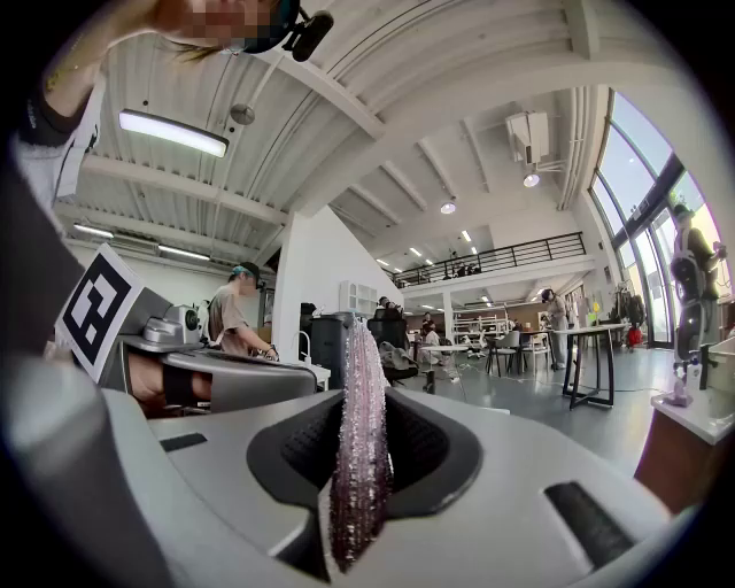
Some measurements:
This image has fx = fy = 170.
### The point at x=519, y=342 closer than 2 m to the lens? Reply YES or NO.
NO

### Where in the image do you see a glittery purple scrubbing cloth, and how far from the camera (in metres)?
x=357, y=357, 0.10 m

